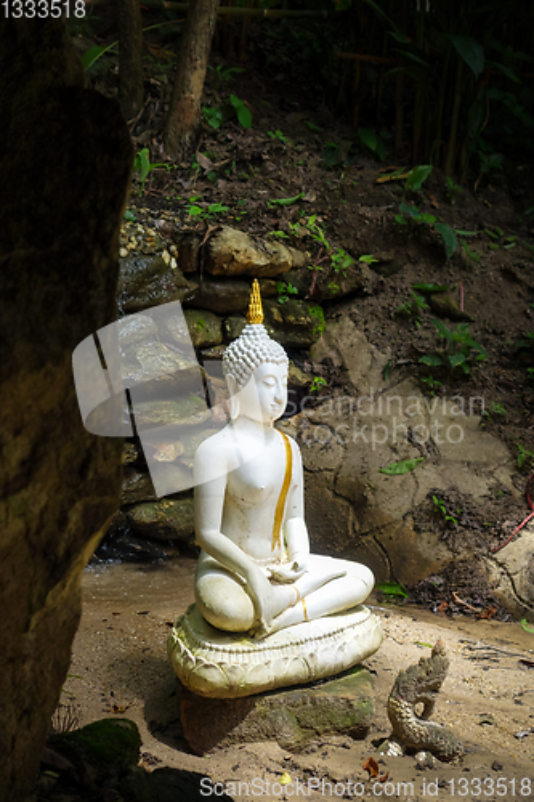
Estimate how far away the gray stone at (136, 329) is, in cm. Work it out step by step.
Edge pixels: (118, 337), (156, 326)
Actual size ≈ 31.9 cm
Size in pixels = √((156 - 118)² + (337 - 326)²) = 40 px
Focal length ≈ 640 px
Depth = focal length × actual size / size in pixels = 640 × 31.9 / 40 = 510.4 cm
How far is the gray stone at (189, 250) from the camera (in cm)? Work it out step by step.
Edge pixels: (188, 231), (188, 273)
Actual size ≈ 35.3 cm
Size in pixels = 273 - 231 = 42 px
Depth = focal length × actual size / size in pixels = 640 × 35.3 / 42 = 537.9 cm
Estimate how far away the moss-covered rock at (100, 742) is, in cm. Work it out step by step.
Edge pixels: (55, 750), (135, 724)
Actual size ≈ 23.3 cm
Size in pixels = √((135 - 55)² + (750 - 724)²) = 84 px
Depth = focal length × actual size / size in pixels = 640 × 23.3 / 84 = 177.5 cm
